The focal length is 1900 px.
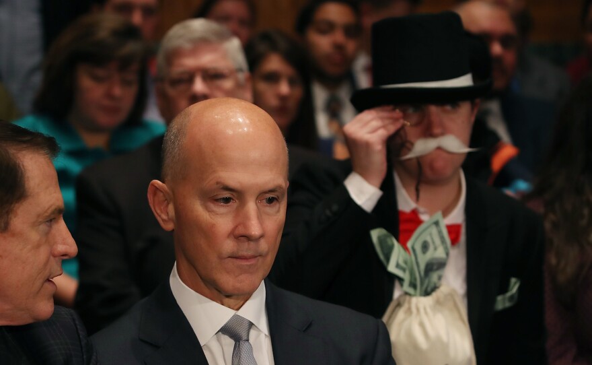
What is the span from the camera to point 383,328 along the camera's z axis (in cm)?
509

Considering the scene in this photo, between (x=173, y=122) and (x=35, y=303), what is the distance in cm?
77

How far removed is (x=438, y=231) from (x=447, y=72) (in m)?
0.51

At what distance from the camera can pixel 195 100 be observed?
300 inches

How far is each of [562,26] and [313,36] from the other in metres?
4.02

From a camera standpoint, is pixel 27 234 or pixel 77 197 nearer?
pixel 27 234

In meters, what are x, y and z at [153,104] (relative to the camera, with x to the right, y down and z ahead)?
(-0.83, -0.45, 11.07)

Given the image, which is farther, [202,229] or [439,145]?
[439,145]

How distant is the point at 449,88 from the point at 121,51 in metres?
3.28

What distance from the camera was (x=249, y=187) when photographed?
14.8ft

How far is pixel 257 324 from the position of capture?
4.76 m

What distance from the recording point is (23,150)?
165 inches

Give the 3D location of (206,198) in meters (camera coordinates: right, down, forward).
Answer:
(-0.21, 0.04, 4.56)

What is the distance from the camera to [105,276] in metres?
7.14

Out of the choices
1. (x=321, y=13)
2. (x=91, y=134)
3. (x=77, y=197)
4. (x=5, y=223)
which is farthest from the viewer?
(x=321, y=13)

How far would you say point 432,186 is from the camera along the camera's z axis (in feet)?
20.8

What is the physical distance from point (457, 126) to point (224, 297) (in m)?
1.65

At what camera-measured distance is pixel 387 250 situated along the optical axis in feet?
20.0

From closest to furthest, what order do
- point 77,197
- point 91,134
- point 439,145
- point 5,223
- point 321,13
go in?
1. point 5,223
2. point 439,145
3. point 77,197
4. point 91,134
5. point 321,13

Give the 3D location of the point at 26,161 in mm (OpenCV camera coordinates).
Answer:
(-593, -45, 4184)

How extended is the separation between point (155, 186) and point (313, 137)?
4.80 m

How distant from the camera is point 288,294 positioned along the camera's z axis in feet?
16.6

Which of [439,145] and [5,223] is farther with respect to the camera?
[439,145]
